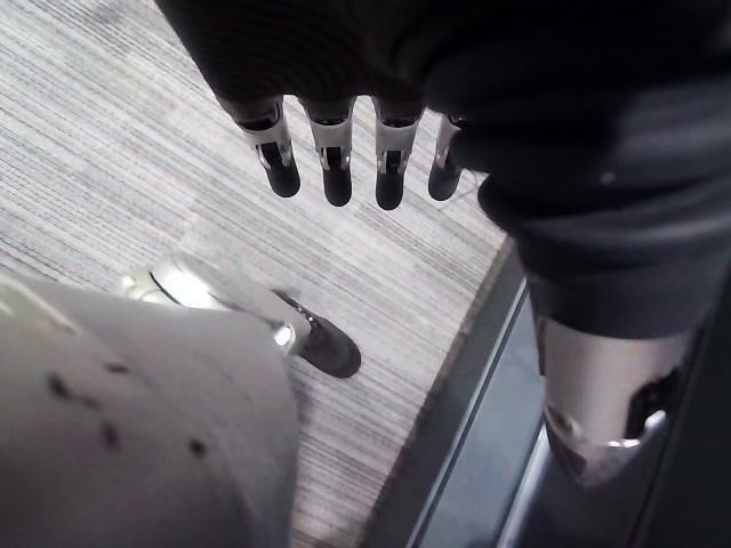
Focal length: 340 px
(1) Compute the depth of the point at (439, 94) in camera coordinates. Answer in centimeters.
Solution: Maybe 6.1 cm.
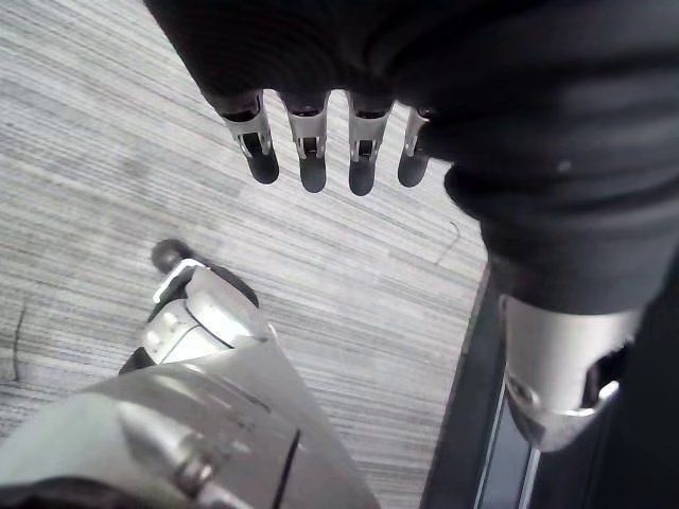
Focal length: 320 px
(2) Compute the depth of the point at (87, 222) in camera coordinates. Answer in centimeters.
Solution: Maybe 46.9 cm.
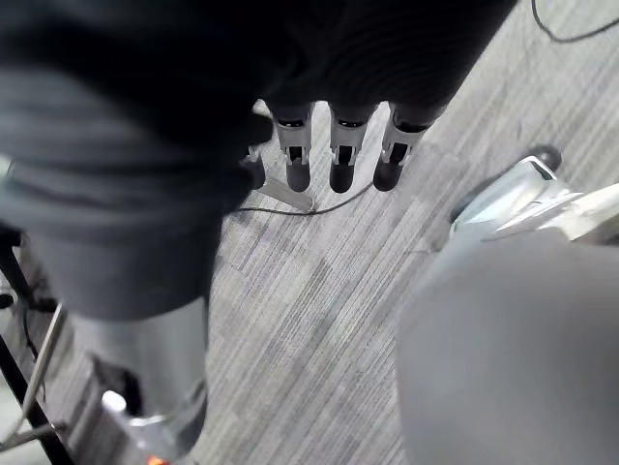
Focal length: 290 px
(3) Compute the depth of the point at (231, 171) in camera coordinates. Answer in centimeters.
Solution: Maybe 5.9 cm.
